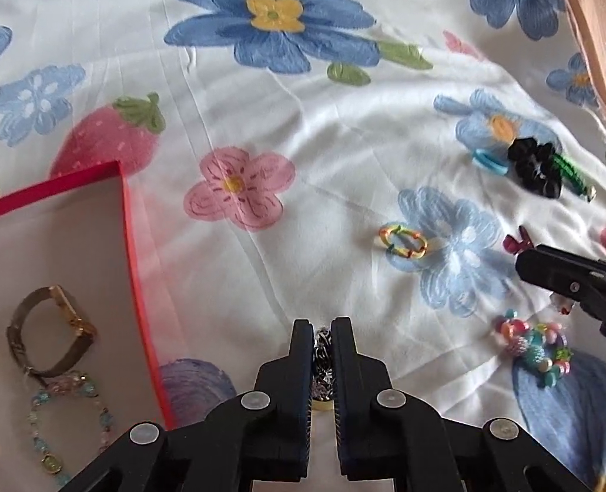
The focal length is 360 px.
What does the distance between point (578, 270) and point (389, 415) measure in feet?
0.46

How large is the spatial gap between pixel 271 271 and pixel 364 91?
0.22m

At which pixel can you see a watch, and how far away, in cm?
(51, 335), 17.9 cm

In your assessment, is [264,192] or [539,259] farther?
[264,192]

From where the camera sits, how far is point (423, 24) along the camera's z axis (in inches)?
19.12

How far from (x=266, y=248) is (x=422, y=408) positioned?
17.0 cm

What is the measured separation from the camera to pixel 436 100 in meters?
0.37

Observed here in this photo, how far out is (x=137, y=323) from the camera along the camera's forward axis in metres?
0.19

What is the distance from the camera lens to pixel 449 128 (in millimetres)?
330

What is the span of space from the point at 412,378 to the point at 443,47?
0.50m

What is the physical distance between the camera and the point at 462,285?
0.23 m

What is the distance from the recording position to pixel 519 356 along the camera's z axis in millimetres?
197

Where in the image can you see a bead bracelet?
(69,417)

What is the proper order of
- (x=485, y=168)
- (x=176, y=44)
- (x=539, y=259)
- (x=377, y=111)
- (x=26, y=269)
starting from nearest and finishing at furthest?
1. (x=539, y=259)
2. (x=26, y=269)
3. (x=485, y=168)
4. (x=377, y=111)
5. (x=176, y=44)

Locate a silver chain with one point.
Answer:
(322, 359)

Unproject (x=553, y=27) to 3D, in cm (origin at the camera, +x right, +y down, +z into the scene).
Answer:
(48.9, -43.2, 49.1)

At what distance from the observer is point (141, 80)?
313 millimetres

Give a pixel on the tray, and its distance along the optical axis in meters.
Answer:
(127, 247), 0.189 meters

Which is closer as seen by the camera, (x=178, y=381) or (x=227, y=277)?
(x=178, y=381)

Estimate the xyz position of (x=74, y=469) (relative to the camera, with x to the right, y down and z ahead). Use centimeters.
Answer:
(-12.3, 11.9, 13.7)

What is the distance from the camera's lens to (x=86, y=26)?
1.065 ft
